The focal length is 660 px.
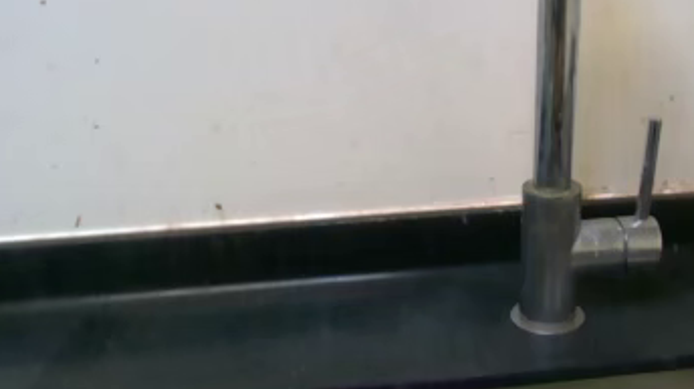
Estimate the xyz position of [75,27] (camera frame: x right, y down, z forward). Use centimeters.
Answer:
(-16.9, -10.5, 46.8)

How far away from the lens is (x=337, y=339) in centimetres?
37.7

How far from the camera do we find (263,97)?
1.535ft

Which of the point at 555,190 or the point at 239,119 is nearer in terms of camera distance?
the point at 555,190

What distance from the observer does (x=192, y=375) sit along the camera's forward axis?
0.37m

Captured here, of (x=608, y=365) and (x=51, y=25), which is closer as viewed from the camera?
(x=608, y=365)

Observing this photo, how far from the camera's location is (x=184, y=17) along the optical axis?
45.7cm

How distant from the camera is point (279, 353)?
0.38 metres

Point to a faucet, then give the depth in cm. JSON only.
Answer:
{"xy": [557, 109], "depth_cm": 33.2}

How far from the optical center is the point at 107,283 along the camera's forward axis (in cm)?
47.3

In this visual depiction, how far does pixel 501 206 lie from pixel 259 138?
170 mm

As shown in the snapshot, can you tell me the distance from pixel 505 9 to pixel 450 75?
2.16 inches

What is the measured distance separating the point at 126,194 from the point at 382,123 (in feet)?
0.61

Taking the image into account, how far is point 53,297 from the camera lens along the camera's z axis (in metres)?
0.47

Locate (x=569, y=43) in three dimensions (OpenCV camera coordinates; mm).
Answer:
(111, -76, 322)

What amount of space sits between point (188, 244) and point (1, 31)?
17.9 cm

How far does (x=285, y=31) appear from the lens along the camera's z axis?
45.3 centimetres
